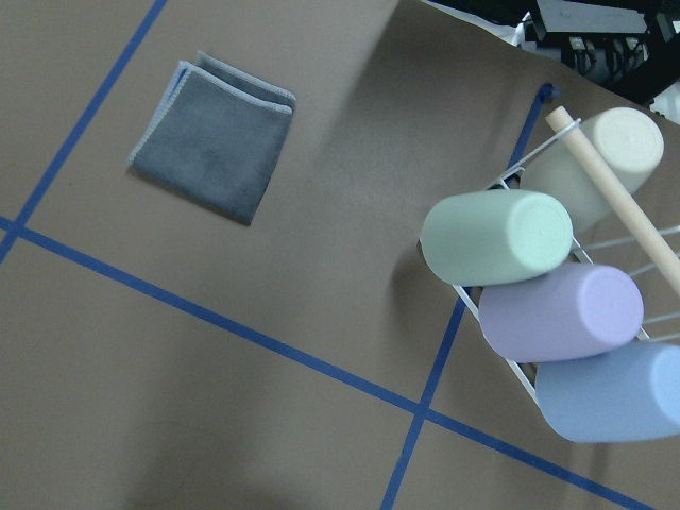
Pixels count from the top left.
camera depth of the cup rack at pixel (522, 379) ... 18.2 inches
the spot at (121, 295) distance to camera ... 17.2 inches
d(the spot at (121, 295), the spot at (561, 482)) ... 17.2 inches
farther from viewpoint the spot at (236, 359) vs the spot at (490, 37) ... the spot at (490, 37)
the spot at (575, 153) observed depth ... 14.3 inches
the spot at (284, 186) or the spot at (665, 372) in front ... the spot at (665, 372)
